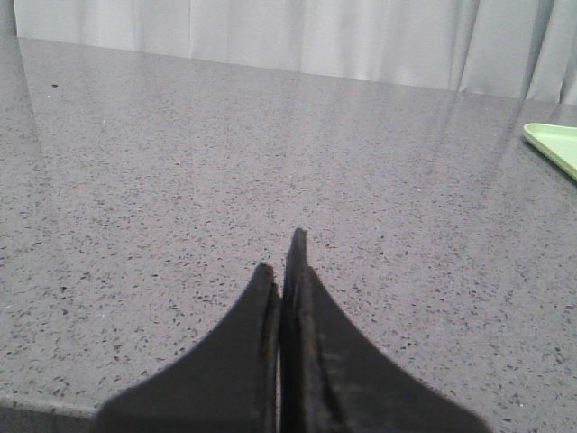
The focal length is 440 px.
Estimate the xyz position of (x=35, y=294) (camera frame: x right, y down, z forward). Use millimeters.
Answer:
(-118, 46, 208)

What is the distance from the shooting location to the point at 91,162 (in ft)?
1.115

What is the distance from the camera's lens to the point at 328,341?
0.079 metres

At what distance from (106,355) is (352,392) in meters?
0.148

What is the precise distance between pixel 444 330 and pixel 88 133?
329 millimetres

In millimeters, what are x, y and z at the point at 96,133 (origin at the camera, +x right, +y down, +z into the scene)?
(-172, -56, 395)

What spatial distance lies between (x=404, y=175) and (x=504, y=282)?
145 mm

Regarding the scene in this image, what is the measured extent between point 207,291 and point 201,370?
0.515ft

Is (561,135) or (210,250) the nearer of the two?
(210,250)

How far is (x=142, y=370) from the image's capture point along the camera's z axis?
177mm

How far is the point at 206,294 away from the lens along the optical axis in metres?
0.220

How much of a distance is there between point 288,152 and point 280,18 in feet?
1.208

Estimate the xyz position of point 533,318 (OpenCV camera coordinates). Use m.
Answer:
(0.125, 0.063, 0.229)

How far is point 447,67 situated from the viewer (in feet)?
2.295

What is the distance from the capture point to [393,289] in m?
0.238

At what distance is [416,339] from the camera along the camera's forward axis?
0.678 ft

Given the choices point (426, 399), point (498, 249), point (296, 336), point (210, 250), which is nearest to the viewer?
point (426, 399)

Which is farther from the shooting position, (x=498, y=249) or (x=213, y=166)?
(x=213, y=166)

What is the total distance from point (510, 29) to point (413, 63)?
14.4 cm

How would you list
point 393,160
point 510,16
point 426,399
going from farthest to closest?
point 510,16
point 393,160
point 426,399

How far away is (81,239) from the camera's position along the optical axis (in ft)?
0.823

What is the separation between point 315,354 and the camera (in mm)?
76

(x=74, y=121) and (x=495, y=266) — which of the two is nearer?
(x=495, y=266)
